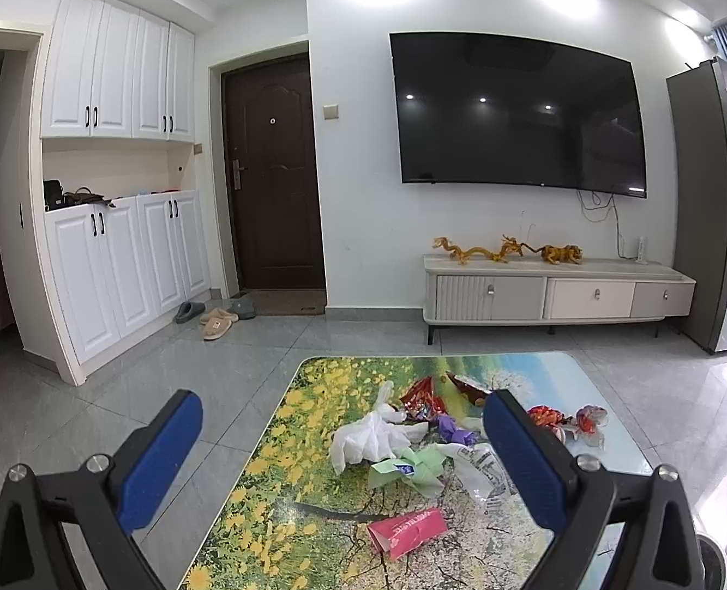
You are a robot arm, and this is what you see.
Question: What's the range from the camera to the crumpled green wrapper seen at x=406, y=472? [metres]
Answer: 0.35

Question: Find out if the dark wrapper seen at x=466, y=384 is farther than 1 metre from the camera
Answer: no

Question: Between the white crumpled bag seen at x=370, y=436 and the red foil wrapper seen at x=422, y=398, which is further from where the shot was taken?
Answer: red foil wrapper

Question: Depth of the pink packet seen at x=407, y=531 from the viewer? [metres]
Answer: 0.27

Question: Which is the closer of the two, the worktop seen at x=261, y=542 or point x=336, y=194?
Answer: worktop seen at x=261, y=542

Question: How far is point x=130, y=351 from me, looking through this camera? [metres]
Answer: 1.71

